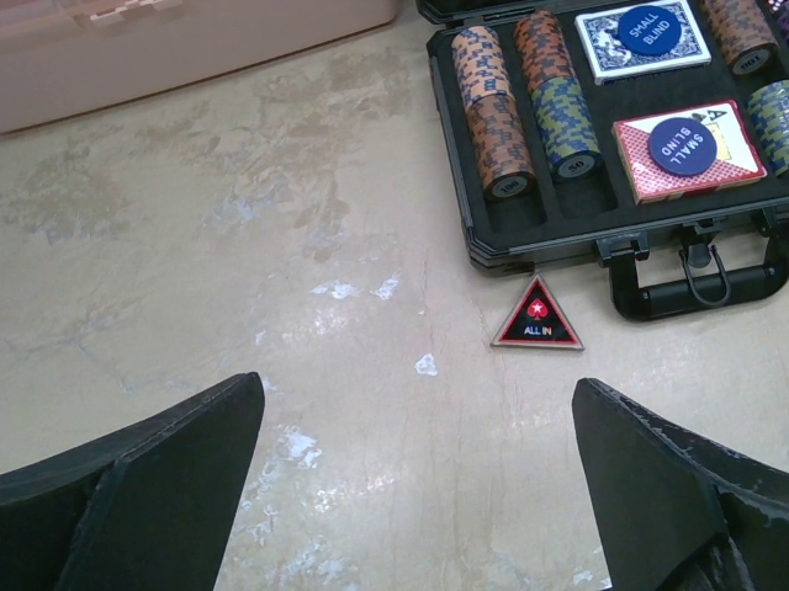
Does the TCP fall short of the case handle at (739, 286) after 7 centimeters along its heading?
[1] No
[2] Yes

[2]

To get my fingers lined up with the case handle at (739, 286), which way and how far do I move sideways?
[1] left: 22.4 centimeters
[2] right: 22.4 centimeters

[2]

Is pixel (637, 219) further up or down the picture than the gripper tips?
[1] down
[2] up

[2]

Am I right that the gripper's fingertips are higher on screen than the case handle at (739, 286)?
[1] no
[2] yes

[1]

